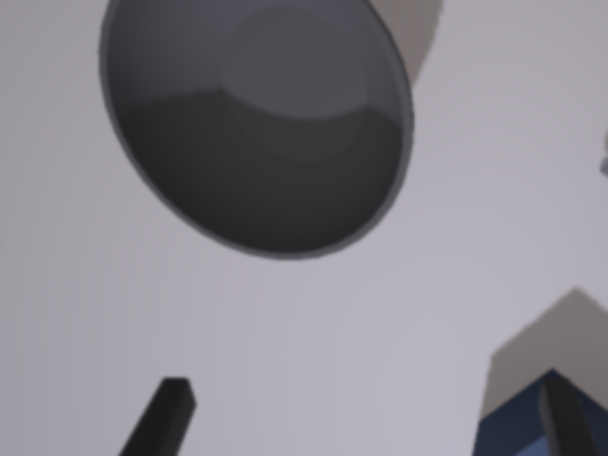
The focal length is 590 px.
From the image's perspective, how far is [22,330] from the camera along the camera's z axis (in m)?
0.373

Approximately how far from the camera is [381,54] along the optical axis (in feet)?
0.631

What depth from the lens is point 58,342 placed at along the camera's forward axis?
1.202ft

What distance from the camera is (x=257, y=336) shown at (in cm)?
30.2

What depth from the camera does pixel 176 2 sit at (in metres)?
0.211

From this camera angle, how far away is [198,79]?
233 mm

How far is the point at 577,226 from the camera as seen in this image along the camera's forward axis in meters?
0.207

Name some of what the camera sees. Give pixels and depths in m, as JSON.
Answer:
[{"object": "bowl", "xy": [257, 93], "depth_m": 0.231}]

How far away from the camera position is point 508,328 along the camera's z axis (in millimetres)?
241
